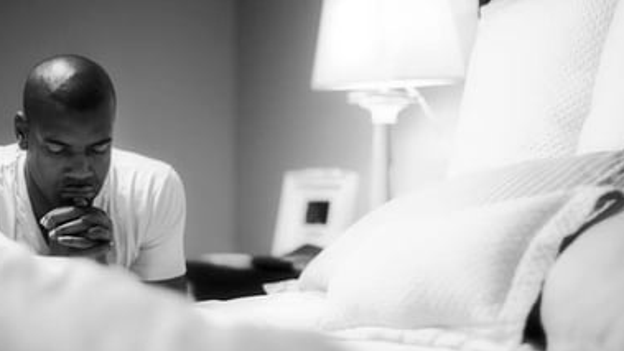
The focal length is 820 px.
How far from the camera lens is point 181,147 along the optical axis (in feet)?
9.51

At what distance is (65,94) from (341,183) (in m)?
0.97

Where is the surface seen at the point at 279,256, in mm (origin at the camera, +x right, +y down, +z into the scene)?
(-84, 207, 2099)

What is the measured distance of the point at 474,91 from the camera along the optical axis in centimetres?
150

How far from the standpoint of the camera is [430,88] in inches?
90.3

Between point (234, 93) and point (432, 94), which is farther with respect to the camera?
point (234, 93)

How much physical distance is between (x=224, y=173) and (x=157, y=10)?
0.63m

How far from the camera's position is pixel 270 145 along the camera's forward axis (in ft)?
9.50

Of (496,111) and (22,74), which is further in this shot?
(22,74)

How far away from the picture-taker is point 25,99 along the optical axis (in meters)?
1.70

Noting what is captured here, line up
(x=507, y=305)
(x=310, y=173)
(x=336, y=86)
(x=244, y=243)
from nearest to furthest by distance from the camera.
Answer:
(x=507, y=305), (x=336, y=86), (x=310, y=173), (x=244, y=243)

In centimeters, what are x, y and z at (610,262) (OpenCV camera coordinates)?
(26, 8, 72)

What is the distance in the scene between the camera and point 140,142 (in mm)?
2787

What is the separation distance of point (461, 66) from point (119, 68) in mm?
1277

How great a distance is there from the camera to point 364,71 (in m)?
1.92

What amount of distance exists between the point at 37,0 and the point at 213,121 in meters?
0.74

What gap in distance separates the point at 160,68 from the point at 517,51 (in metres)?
1.69

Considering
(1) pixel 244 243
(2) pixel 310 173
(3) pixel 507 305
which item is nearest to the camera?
(3) pixel 507 305

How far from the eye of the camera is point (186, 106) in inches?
115

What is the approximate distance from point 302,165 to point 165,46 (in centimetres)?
64

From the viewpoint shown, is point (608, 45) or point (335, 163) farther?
point (335, 163)

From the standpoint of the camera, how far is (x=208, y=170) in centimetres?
297

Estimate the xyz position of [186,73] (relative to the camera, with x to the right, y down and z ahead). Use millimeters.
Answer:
(-444, -362, 2921)
